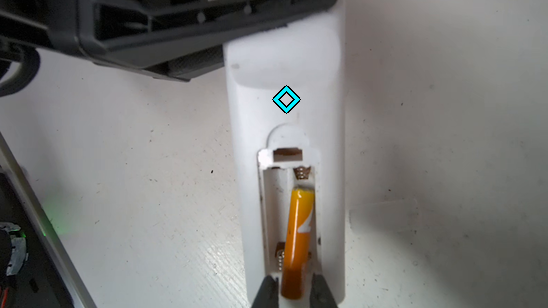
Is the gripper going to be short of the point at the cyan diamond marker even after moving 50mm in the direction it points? No.
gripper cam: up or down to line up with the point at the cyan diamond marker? Up.
